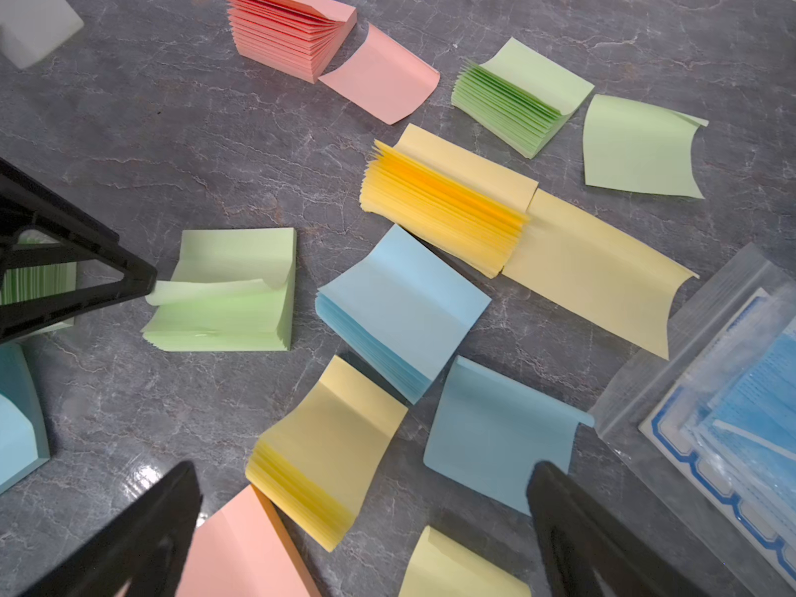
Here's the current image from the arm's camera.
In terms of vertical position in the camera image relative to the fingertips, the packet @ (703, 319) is further up.
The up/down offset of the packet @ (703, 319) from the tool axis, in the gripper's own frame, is 23 millimetres down.
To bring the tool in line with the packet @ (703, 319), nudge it right.
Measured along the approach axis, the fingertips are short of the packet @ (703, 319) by 122 millimetres.
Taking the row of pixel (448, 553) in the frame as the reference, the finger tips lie above it.
